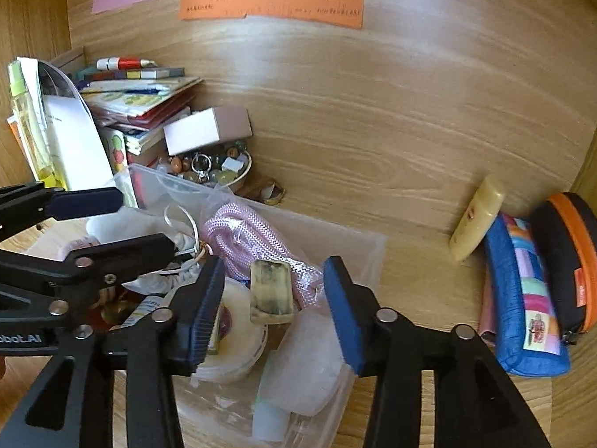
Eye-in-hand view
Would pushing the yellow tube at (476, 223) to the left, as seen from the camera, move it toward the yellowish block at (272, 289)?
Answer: yes
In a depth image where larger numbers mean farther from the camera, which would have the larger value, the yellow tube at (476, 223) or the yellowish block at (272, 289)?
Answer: the yellow tube
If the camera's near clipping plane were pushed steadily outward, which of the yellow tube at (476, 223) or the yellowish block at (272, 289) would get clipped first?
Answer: the yellowish block
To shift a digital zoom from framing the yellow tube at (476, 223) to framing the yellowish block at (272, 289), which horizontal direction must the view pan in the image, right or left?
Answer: left
